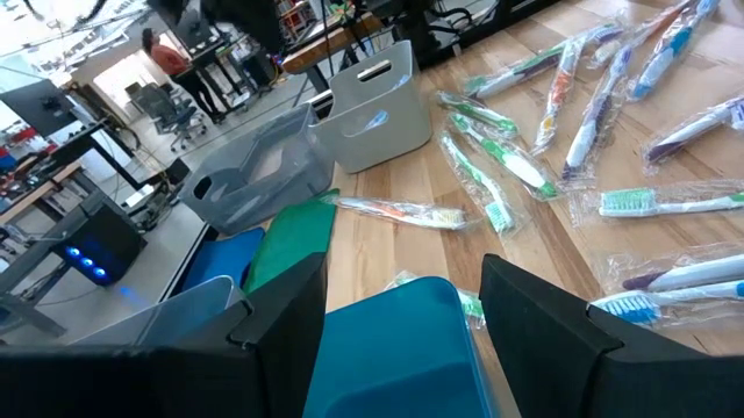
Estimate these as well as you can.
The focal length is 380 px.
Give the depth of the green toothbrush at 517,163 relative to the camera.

About 341 millimetres from the camera.

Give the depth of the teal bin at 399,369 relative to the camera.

About 234 millimetres from the camera.

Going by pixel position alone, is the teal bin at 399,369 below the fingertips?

Yes.

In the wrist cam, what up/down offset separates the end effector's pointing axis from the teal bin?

That's 117 millimetres down, gripper frame.

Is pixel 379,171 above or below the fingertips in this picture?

Pixel 379,171 appears above the fingertips in the picture.

